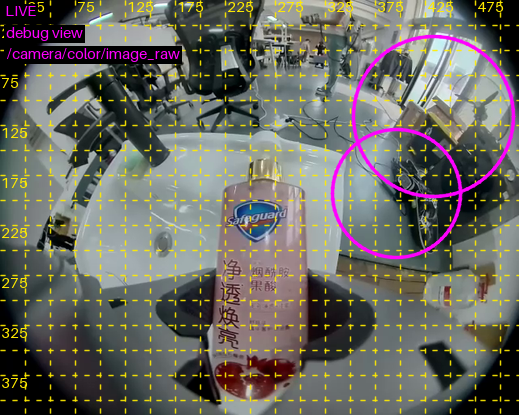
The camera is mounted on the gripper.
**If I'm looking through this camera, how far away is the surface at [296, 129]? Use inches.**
roughly 38.3 inches

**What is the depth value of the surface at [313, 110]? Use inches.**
roughly 44.3 inches

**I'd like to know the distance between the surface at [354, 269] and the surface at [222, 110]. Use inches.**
roughly 63.2 inches

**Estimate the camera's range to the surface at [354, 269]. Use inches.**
roughly 23.6 inches

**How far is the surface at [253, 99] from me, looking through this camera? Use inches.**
roughly 49.9 inches

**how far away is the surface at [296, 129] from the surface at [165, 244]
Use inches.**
roughly 48.1 inches

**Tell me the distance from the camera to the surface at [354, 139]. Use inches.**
roughly 36.5 inches

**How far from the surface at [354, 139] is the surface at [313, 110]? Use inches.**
roughly 23.3 inches

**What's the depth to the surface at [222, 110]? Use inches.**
roughly 35.9 inches

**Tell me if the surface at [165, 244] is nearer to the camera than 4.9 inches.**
no

